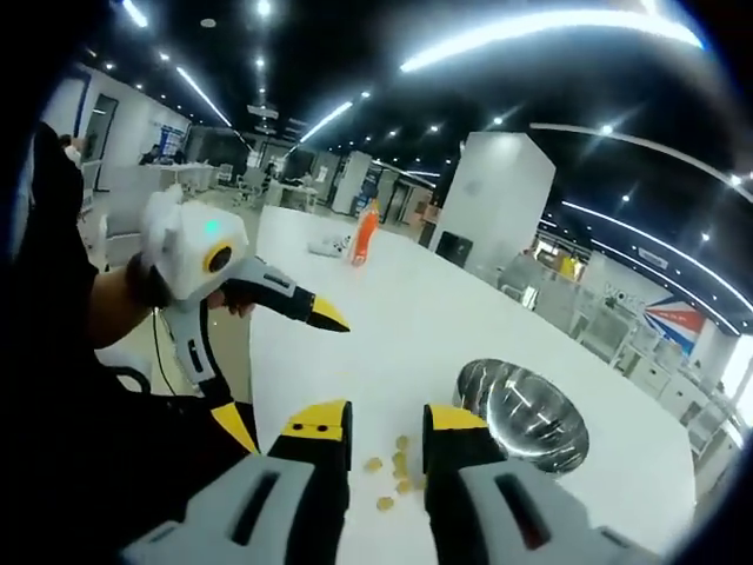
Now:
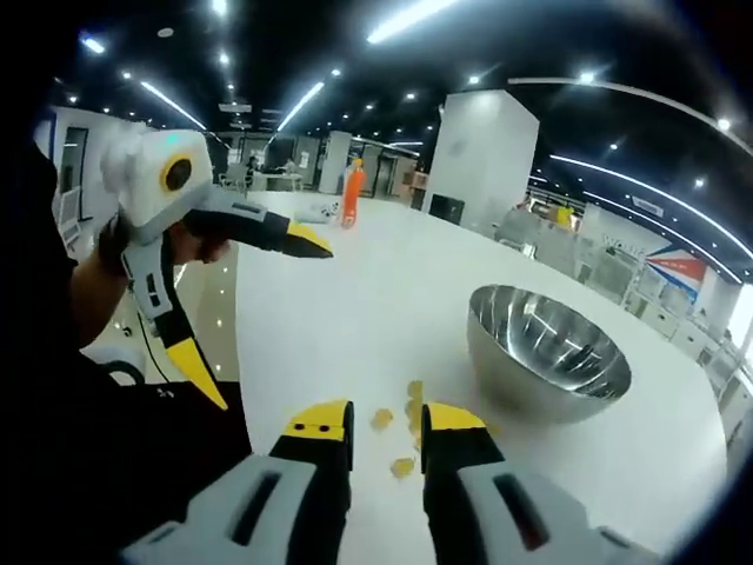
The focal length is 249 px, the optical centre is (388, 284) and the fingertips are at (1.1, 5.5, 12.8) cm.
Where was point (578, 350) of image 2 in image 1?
[546, 423]
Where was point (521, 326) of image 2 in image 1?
[501, 397]
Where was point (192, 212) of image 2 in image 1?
[227, 281]
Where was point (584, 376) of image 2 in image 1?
[548, 445]
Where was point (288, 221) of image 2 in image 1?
[310, 297]
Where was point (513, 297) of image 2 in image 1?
[498, 371]
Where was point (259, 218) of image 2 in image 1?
[288, 293]
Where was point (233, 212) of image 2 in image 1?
[264, 283]
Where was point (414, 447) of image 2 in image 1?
[396, 489]
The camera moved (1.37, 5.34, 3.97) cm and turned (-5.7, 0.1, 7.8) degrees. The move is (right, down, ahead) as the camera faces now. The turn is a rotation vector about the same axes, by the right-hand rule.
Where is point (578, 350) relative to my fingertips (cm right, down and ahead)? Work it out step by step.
Match in image 1: (546, 423)
Lens distortion: too large to triangulate
Depth ≈ 21.6 cm
Right of the camera ≈ 21.7 cm
Down from the camera ≈ 7.5 cm
From the fingertips = (right, down, depth) - fingertips = (21.7, 7.5, 21.6) - (1.1, 5.5, 12.8) = (20.6, 2.0, 8.8) cm
Between the fingers? no
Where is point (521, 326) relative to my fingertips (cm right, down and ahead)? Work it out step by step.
Match in image 1: (501, 397)
Lens distortion: too large to triangulate
Depth ≈ 26.8 cm
Right of the camera ≈ 16.1 cm
Down from the camera ≈ 5.1 cm
From the fingertips = (right, down, depth) - fingertips = (16.1, 5.1, 26.8) - (1.1, 5.5, 12.8) = (15.0, -0.4, 14.0) cm
Between the fingers? no
